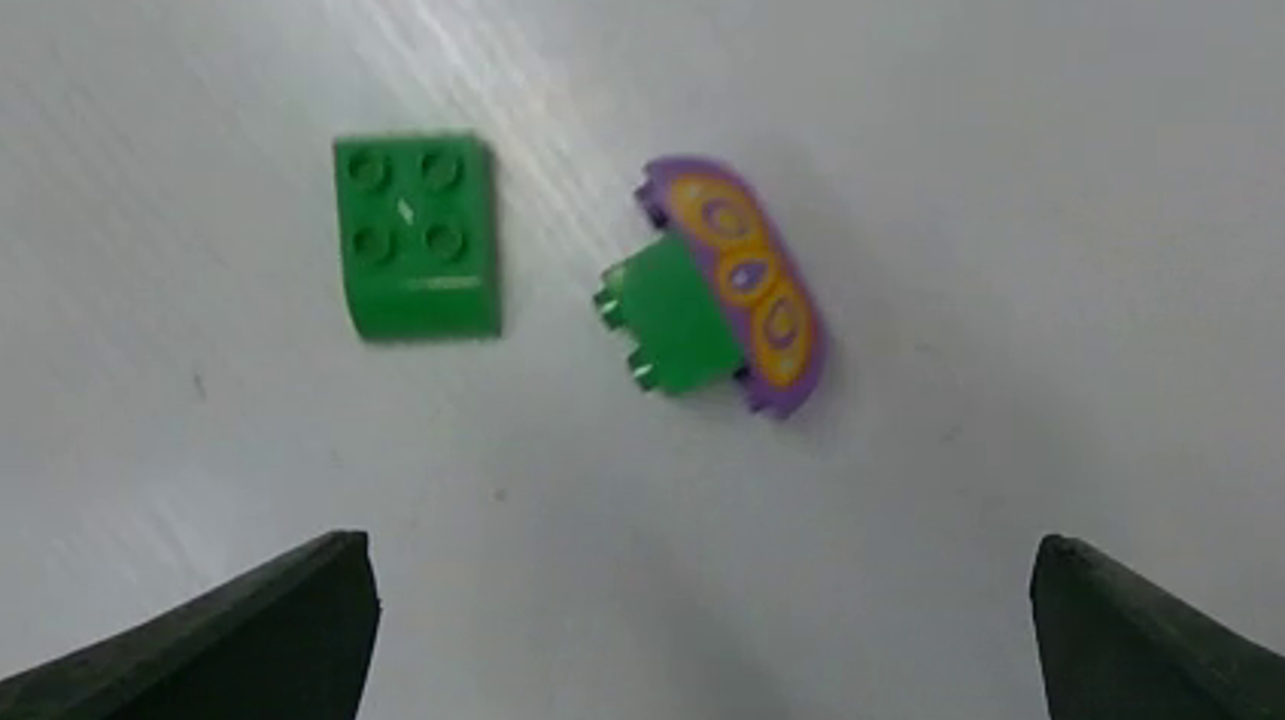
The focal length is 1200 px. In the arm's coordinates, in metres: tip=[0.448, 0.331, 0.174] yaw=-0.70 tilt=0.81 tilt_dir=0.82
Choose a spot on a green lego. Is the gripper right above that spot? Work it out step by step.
Green lego: pixel (411, 195)
Spot straight below the gripper: (692, 448)
Error right in the picture ≈ -0.062 m
Error up in the picture ≈ 0.059 m
Picture right, in the arm's axes = (cos(yaw), sin(yaw)) = (cos(-0.70), sin(-0.70)) = (0.765, -0.644)
Picture up, in the arm's axes = (-sin(yaw), cos(yaw)) = (0.644, 0.765)
Move = error right × picture right + error up × picture up = -0.062 × (0.765, -0.644) + 0.059 × (0.644, 0.765) = (-0.009, 0.085) m
New position = tip + move = (0.448, 0.331) + (-0.009, 0.085) = (0.439, 0.416) m
Distance to move = √((-0.009)² + 0.085²) = 0.085 m
Lined up (within 0.02 m)? 0.085 ≥ 0.02, so no
